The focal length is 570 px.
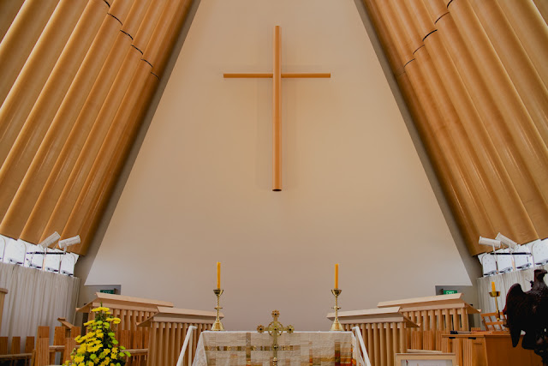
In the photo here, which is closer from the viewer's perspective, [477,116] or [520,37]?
[520,37]

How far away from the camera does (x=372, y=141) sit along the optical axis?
369 inches

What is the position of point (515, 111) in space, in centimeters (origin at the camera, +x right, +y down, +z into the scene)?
(276, -82, 647)

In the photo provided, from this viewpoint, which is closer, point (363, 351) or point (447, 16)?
point (363, 351)

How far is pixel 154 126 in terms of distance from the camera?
31.1 ft

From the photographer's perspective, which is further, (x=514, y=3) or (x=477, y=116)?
(x=477, y=116)

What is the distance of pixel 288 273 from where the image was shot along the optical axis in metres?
8.84

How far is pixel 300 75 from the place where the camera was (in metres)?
9.59

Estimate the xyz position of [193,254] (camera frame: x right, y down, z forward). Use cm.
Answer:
(-127, 112, 890)

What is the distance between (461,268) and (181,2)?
6.26 meters

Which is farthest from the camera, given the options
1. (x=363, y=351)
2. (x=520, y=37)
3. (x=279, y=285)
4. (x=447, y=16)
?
(x=279, y=285)

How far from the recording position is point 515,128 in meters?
6.52

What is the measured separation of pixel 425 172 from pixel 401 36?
86.7 inches

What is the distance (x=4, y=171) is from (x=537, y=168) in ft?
19.6

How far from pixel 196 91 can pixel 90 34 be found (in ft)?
9.92

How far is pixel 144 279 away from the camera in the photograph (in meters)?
8.77

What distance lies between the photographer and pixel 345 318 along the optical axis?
626 centimetres

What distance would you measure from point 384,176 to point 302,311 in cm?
254

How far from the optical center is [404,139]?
9367 millimetres

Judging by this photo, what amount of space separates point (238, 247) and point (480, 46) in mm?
4582

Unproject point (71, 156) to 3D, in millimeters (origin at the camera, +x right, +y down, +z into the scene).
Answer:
(-2713, -356, 7598)

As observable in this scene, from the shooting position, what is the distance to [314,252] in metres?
8.94

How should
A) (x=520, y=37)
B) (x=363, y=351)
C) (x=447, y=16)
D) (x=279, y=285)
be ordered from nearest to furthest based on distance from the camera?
1. (x=363, y=351)
2. (x=520, y=37)
3. (x=447, y=16)
4. (x=279, y=285)
